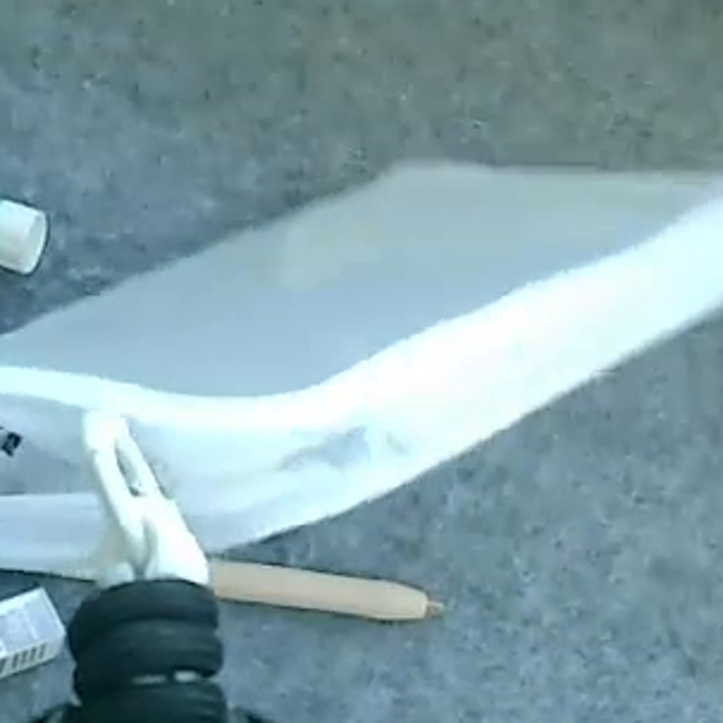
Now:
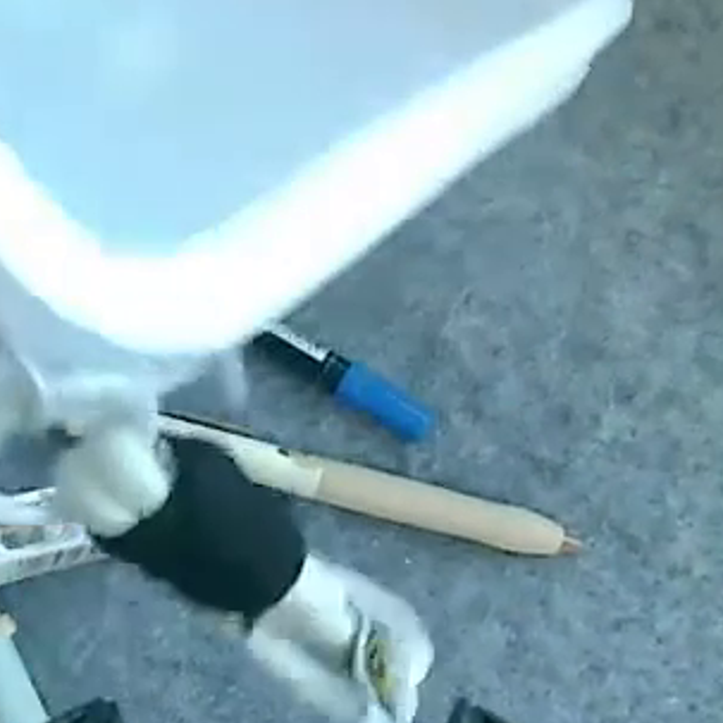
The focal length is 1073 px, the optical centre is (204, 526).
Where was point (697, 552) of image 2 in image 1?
[545, 602]
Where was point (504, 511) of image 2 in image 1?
[374, 586]
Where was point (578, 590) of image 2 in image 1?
[449, 647]
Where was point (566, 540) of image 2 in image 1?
[430, 604]
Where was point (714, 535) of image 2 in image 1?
[557, 586]
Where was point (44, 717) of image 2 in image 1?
out of view
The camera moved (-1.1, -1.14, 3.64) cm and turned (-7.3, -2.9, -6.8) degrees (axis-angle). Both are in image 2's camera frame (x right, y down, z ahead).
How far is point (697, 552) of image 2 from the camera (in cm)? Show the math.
Match in image 1: (545, 602)
Lens distortion: small
Without the rotation = (545, 602) rotated by (7.3, 2.9, 6.8) degrees = (601, 509)
Parallax in x = 601 - 697 = -96 px
Pixels from centre = 601 - 204 = 397 px
Depth = (focal length * move right - pixels from centre * move ahead) / parallax = (1073 * (-1.1) - 397 * 3.64) / (-96) = (-1180.3 - 1445.08) / (-96) = -2625.38 / (-96) = 27.3 cm
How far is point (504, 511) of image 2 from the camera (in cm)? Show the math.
Match in image 1: (374, 586)
Lens distortion: small
Without the rotation = (374, 586) rotated by (7.3, 2.9, 6.8) degrees = (430, 472)
Parallax in x = 430 - 504 = -74 px
Pixels from centre = 430 - 204 = 226 px
Depth = (focal length * move right - pixels from centre * move ahead) / parallax = (1073 * (-1.1) - 226 * 3.64) / (-74) = (-1180.3 - 822.64) / (-74) = -2002.94 / (-74) = 27.1 cm
